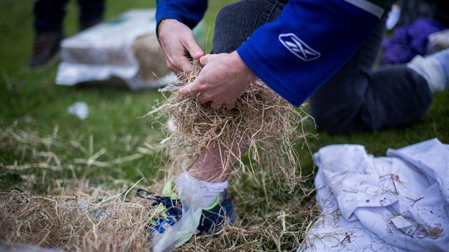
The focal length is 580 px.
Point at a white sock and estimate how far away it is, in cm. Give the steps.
Position in the image: (208, 189)
Edge pixels: (182, 172), (219, 193)
Size in pixels = √((219 - 182)² + (193 - 172)²) = 43 px
Physical size ≈ 8.1 cm
Depth = focal length · physical size / size in pixels = 580 · 8.1 / 43 = 109.3 cm
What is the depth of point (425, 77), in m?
1.49
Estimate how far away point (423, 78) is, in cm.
147.8
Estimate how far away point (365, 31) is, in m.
0.95
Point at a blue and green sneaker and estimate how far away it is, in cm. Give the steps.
Position in the image: (174, 211)
Edge pixels: (137, 194), (234, 216)
Size in pixels = √((234 - 137)² + (216 - 194)²) = 99 px
Physical size ≈ 19.5 cm
Depth = focal length · physical size / size in pixels = 580 · 19.5 / 99 = 114.2 cm
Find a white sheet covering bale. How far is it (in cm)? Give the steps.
Position in the image: (118, 53)
Edge pixels: (61, 61), (204, 40)
Size in pixels = √((204 - 61)² + (61 - 40)²) = 145 px
Physical size ≈ 50.2 cm
Depth = focal length · physical size / size in pixels = 580 · 50.2 / 145 = 200.8 cm
